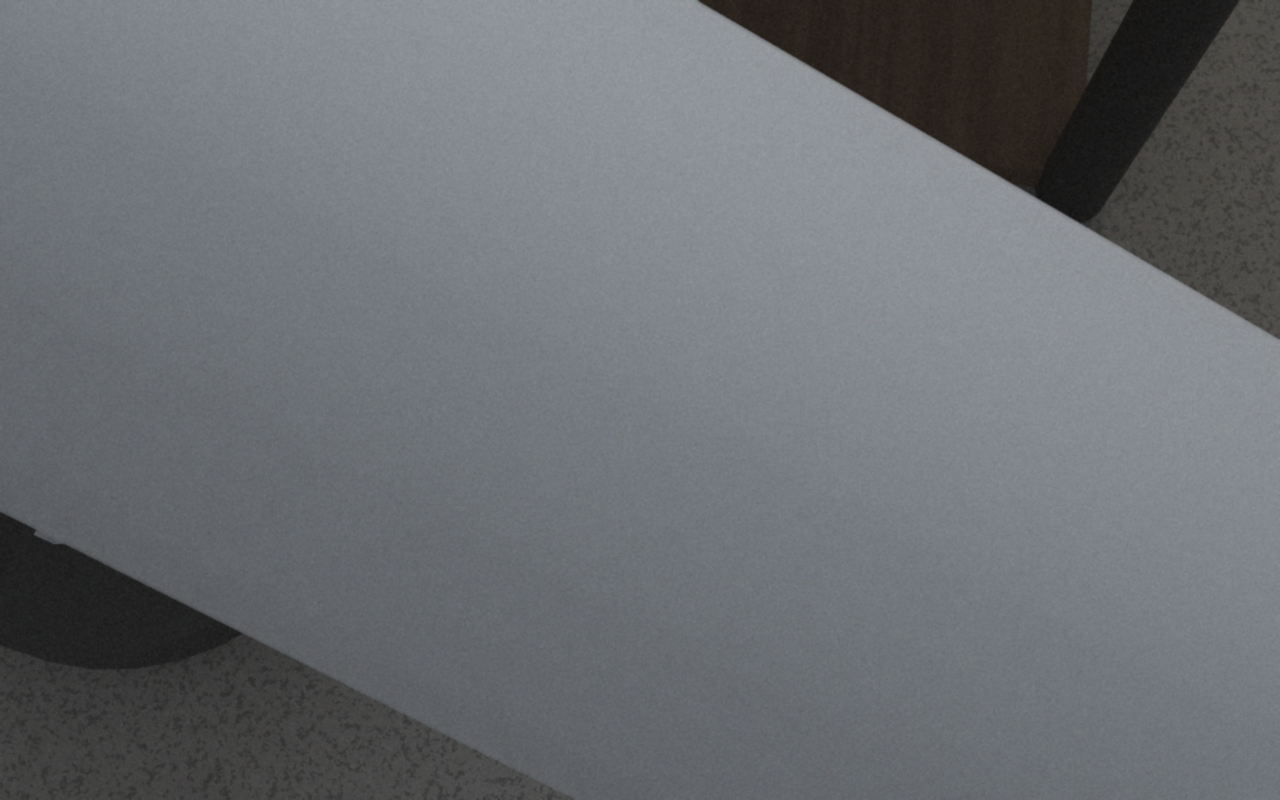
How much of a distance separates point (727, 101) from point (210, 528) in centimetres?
6.1

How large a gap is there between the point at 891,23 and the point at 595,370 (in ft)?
1.26

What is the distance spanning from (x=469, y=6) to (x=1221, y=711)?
0.301 feet

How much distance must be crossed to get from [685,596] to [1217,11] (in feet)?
0.91

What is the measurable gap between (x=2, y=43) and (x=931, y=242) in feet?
0.27

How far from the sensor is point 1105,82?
0.43m

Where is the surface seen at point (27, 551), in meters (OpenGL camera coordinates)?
(-0.157, -0.039, -0.451)

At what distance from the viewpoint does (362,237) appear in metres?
0.15

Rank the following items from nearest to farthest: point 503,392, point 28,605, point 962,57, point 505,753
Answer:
point 503,392, point 505,753, point 28,605, point 962,57

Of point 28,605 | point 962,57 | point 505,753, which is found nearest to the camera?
point 505,753

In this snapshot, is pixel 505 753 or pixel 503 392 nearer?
pixel 503 392

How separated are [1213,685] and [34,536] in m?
0.36

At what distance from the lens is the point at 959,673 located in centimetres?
15.6

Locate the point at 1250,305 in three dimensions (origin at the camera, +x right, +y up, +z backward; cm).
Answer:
(17.4, 2.7, -50.1)

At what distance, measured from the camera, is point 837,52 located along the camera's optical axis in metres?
0.51

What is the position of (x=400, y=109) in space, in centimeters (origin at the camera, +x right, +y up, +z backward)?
(-2.0, 2.4, -14.8)

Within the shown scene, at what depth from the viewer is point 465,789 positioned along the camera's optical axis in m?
0.47

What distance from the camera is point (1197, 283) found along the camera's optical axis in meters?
0.50

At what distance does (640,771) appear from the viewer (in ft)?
0.54

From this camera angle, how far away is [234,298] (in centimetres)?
14.6

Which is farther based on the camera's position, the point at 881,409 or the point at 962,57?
the point at 962,57

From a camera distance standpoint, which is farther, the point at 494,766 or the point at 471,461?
the point at 494,766

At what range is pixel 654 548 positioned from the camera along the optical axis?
153 millimetres
